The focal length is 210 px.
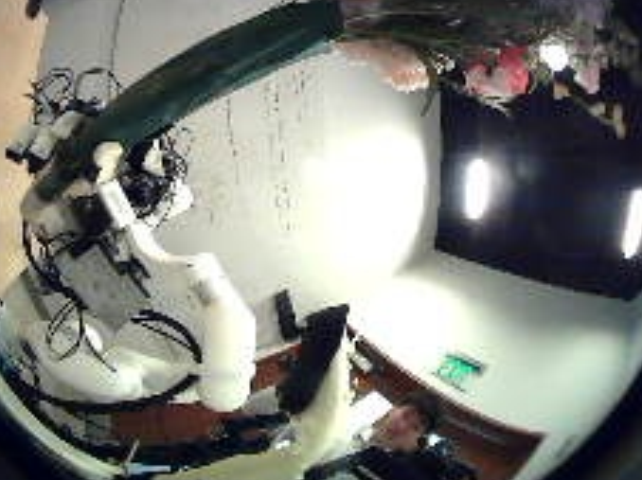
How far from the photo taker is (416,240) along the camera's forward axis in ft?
7.121

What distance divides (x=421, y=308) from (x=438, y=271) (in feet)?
1.782

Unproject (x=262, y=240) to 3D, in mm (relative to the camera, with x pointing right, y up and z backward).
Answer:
(-339, -9, -1266)

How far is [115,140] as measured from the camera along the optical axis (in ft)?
0.314

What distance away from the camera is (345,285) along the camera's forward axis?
70.45 inches

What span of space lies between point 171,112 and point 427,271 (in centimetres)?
243.6

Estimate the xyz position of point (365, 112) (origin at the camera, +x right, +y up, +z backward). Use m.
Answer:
(0.329, 0.868, -1.307)

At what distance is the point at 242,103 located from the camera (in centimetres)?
88.9

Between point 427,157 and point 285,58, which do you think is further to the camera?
point 427,157

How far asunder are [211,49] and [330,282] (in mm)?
1672

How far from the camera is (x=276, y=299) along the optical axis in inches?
58.46

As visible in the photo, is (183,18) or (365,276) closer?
(183,18)

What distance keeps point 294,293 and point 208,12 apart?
6.022 ft

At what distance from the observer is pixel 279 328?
159.6 cm

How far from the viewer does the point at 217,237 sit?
1118mm

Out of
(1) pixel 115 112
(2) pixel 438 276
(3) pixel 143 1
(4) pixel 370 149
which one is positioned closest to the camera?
(1) pixel 115 112

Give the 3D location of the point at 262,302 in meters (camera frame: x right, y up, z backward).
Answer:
(-0.372, -0.428, -1.438)

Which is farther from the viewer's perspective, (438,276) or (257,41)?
(438,276)

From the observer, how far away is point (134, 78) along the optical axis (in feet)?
1.912

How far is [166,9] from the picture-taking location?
475 mm

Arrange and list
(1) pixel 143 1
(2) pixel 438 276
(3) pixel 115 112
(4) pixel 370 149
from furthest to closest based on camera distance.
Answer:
(2) pixel 438 276, (4) pixel 370 149, (1) pixel 143 1, (3) pixel 115 112

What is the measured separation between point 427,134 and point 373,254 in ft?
4.055

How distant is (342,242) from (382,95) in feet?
3.806
